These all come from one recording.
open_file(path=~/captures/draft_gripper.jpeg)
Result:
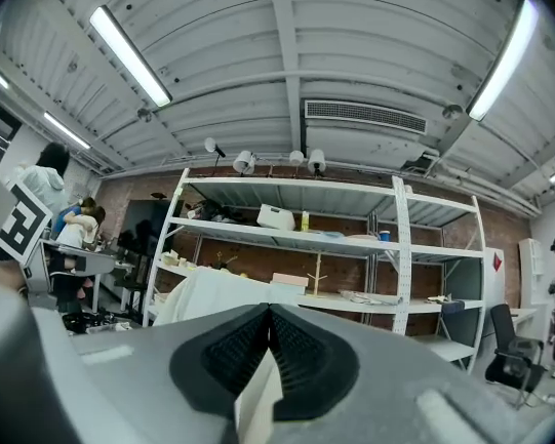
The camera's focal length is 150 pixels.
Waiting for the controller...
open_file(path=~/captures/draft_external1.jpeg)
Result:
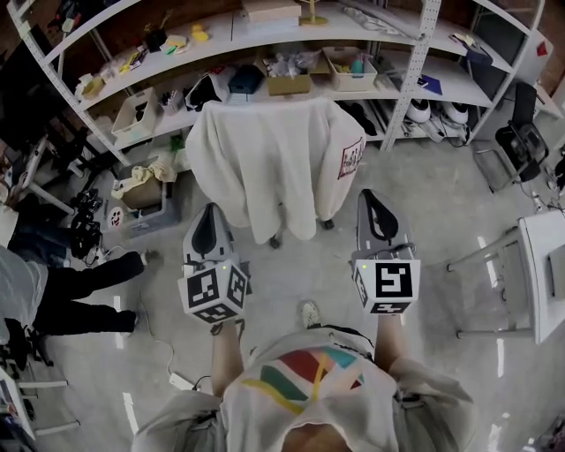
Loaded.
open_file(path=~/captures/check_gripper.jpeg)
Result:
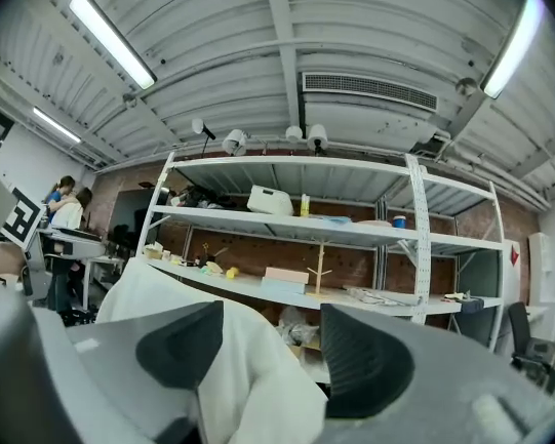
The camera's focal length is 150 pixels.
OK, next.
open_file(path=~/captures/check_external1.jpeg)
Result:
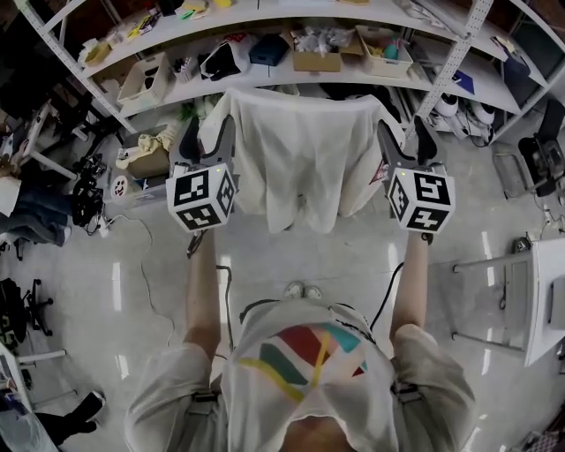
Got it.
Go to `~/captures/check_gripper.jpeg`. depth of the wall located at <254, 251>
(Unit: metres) 1.475
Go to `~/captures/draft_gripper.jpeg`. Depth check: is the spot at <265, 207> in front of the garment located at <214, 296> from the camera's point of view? No
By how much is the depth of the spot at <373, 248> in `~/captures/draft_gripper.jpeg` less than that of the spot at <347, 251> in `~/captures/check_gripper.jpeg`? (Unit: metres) 0.386
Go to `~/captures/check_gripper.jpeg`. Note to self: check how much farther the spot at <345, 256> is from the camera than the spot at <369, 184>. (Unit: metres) 0.256
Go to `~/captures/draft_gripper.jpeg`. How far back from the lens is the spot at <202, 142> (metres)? 2.182
